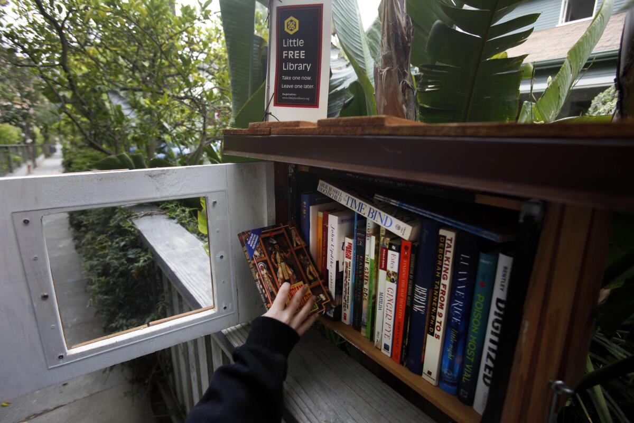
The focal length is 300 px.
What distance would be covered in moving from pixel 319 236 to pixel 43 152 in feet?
61.9

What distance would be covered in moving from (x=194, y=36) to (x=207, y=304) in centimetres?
203

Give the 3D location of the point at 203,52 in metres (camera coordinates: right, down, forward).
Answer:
(-0.85, -1.18, 2.25)

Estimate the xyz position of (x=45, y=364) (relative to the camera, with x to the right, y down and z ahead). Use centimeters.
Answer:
(-63, 35, 70)

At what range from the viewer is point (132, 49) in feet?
7.30

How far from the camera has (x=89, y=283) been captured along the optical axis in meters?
2.21

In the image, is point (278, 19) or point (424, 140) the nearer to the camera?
point (424, 140)

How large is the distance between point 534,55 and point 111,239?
5178 mm

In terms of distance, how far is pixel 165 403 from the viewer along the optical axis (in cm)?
196

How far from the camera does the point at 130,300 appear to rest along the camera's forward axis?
1.88 m

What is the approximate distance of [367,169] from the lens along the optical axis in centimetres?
46

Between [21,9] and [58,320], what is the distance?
6.97ft

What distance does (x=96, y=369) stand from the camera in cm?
79

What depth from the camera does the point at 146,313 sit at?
1.81 m

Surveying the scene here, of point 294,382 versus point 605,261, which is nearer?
point 605,261

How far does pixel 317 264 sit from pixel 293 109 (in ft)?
1.46

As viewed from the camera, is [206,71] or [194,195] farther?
[206,71]

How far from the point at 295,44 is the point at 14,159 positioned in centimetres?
862

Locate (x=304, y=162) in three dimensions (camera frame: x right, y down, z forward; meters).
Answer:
(-0.02, -0.09, 0.58)

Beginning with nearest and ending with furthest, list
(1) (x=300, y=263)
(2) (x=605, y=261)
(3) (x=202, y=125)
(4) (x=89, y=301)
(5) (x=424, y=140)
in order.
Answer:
1. (5) (x=424, y=140)
2. (2) (x=605, y=261)
3. (1) (x=300, y=263)
4. (4) (x=89, y=301)
5. (3) (x=202, y=125)

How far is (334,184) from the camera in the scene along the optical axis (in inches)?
31.6

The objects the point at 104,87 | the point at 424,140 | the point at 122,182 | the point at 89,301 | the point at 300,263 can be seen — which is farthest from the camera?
the point at 104,87

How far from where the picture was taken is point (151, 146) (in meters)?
2.77
